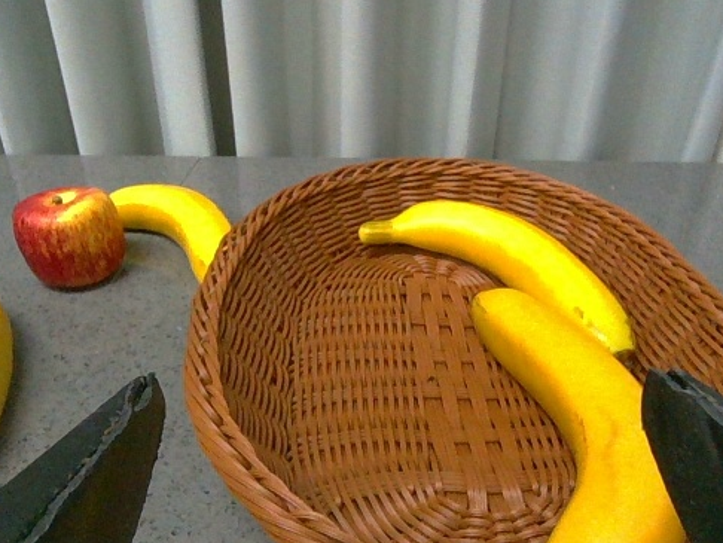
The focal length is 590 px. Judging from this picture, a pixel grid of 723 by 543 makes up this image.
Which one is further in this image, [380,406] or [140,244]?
[140,244]

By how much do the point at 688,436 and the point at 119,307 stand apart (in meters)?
0.365

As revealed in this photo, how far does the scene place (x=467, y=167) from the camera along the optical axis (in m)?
0.429

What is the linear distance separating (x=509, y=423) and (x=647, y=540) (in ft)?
0.325

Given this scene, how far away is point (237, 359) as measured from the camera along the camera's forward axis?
28.3 cm

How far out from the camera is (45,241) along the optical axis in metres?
0.378

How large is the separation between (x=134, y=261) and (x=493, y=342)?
10.60 inches

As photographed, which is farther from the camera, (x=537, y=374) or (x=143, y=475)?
(x=537, y=374)

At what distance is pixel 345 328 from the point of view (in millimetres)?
359

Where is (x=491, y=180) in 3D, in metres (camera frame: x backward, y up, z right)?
(-0.424, 0.065, 0.092)

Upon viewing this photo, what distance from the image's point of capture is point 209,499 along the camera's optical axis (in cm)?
26.6

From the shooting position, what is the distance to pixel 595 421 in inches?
10.02

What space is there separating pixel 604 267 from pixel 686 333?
75 millimetres

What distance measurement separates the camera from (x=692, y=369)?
0.967 ft

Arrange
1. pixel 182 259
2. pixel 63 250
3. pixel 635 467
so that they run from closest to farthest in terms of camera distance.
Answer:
pixel 635 467 → pixel 63 250 → pixel 182 259

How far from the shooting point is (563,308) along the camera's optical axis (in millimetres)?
342

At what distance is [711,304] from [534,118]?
409 millimetres

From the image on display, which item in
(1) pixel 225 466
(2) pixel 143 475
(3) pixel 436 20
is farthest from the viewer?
(3) pixel 436 20

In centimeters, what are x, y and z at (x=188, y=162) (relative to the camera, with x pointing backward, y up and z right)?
(-61.6, 11.5, -18.3)

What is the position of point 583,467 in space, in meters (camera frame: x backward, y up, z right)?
(-0.239, -0.078, 0.088)

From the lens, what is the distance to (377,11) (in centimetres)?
57.3

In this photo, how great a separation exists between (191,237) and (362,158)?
273 millimetres

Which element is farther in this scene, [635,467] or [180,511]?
[180,511]
